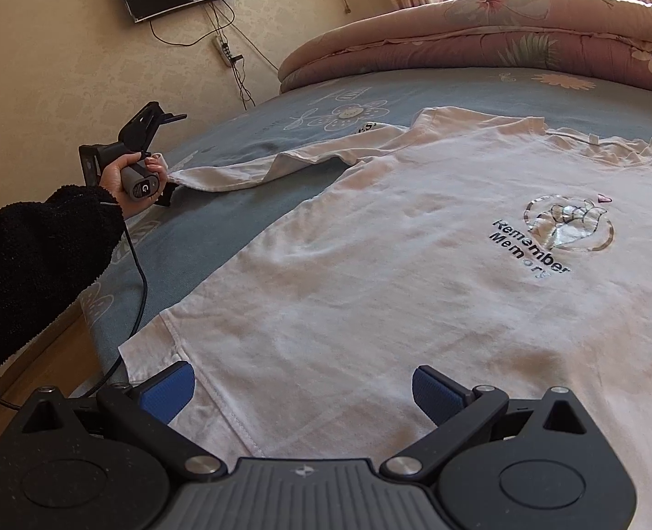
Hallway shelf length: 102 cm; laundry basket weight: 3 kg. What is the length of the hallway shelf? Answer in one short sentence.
The hallway shelf is 102 cm long.
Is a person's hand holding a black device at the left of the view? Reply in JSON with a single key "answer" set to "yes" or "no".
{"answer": "yes"}
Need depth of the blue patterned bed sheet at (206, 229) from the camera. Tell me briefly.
The camera is 15.8 inches from the blue patterned bed sheet at (206, 229).
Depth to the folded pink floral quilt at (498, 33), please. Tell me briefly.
Estimated at 25.8 inches.
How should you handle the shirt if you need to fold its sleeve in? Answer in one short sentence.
Pinch the sleeve gently near its cuff and lay it across the body of the shirt without tugging the fabric.
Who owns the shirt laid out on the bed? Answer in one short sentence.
I can't tell from the photo who owns the shirt.
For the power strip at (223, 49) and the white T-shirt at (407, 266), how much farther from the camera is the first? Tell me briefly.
Depth difference is 52.3 inches.
